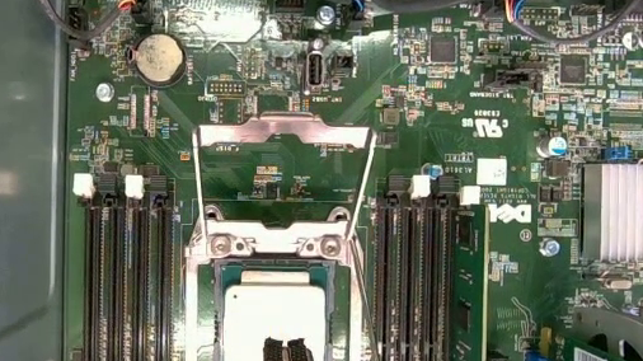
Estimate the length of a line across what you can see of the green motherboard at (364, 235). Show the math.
Real span ≈ 23.1 cm
Opposite edges: (66, 221), (604, 247)
Apparent span = √((604 − 66)² + (247 − 221)²) = 539 px
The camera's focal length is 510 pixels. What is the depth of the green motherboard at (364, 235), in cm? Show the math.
Depth = focal length × real span ÷ apparent span = 510 × 23.1 ÷ 539 = 21.9 cm
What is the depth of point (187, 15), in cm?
22.0
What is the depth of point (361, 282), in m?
0.216
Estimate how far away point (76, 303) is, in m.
0.218
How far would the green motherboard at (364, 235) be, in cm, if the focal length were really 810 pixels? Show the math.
Depth = focal length × real span ÷ apparent span = 810 × 23.1 ÷ 539 = 34.7 cm
